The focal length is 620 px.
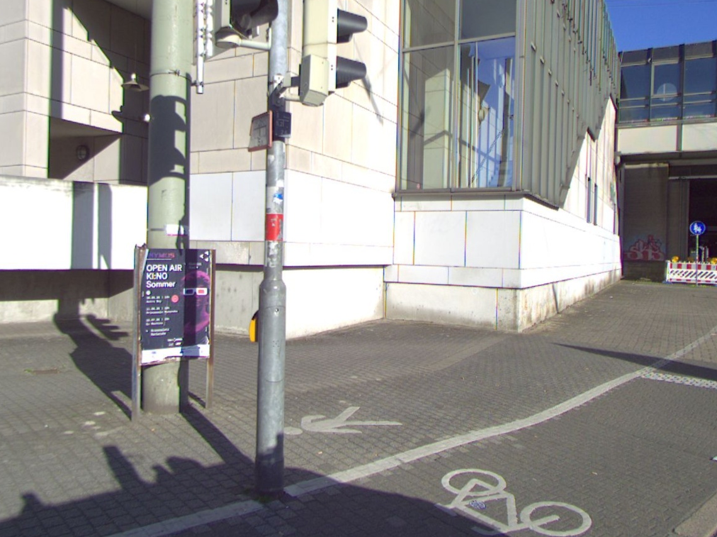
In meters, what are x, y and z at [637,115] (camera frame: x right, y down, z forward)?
(11.93, -6.34, 27.75)

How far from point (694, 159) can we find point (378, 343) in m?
31.3

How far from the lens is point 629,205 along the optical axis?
34.8 metres

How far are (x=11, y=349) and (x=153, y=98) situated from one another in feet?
14.1

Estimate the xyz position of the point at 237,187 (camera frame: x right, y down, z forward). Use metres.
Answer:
(-1.76, -1.13, 8.93)

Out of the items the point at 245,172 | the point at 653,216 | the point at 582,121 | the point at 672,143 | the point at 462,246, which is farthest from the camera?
the point at 653,216

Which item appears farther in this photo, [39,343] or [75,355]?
[39,343]

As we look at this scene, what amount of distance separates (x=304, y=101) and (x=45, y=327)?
24.0ft

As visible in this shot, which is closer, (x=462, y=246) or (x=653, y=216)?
(x=462, y=246)

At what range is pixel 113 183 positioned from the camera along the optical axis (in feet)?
44.0

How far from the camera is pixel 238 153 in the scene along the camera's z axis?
29.2 ft

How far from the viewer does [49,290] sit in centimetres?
965

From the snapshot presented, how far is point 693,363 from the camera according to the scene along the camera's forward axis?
873cm

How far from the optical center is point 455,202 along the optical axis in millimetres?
11471

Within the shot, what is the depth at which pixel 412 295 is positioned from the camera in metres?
11.9

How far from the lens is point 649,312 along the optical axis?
15.3 meters

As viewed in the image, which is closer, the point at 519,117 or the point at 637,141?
the point at 519,117

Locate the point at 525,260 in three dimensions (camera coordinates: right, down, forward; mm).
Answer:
(2857, -137, 11051)

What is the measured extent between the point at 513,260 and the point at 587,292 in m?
9.39

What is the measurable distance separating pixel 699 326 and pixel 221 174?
32.6 feet

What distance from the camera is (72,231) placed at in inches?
338

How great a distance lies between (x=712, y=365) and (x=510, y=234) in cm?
360

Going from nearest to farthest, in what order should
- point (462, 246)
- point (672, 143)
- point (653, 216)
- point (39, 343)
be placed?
point (39, 343) < point (462, 246) < point (672, 143) < point (653, 216)
